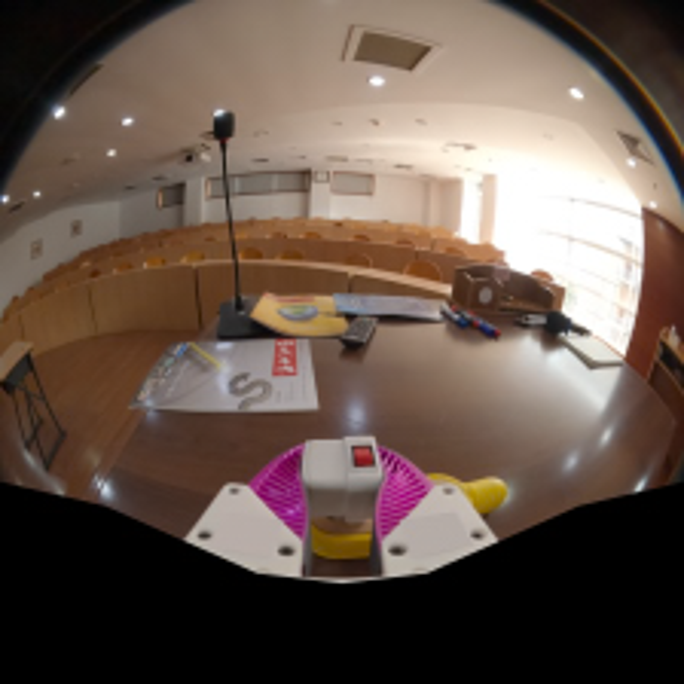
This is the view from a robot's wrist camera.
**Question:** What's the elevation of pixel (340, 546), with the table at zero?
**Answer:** about 1.1 inches

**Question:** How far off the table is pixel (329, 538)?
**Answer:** about 1.4 inches

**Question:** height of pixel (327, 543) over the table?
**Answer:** about 1.1 inches

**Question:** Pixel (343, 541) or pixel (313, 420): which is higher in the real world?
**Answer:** pixel (343, 541)

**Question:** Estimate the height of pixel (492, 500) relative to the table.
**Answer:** about 1.1 inches

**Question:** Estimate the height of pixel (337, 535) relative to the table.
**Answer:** about 1.4 inches

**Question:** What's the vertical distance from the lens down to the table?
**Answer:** about 8.8 inches

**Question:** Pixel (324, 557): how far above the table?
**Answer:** about 0.0 inches

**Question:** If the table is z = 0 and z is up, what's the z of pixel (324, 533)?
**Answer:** about 1.5 inches

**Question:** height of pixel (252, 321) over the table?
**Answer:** about 0.9 inches

